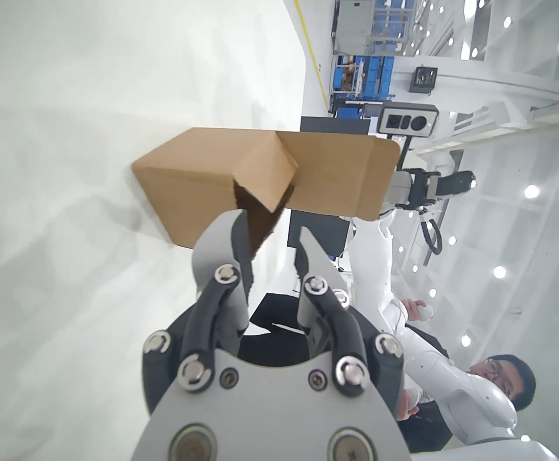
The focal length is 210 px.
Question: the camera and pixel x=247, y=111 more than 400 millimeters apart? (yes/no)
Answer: no

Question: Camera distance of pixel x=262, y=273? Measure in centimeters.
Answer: 49.0 centimeters

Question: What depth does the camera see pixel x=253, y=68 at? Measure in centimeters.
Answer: 28.3 centimeters

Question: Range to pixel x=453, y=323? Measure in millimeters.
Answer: 5443 millimeters

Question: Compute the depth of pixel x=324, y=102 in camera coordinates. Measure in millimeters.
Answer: 5281 millimeters

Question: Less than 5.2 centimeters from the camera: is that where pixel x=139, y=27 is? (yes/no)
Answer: no

